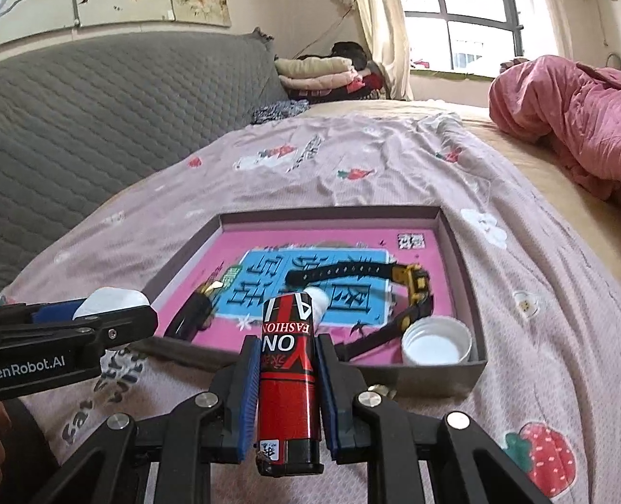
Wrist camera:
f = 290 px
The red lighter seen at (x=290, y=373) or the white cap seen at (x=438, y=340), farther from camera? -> The white cap.
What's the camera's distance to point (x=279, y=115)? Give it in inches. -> 53.9 inches.
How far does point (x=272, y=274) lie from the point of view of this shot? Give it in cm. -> 30.9 centimeters.
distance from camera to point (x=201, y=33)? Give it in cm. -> 109.2 centimeters.
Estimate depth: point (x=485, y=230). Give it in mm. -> 332 millimeters.
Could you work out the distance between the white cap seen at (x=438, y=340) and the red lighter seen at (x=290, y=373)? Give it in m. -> 0.137 meters.
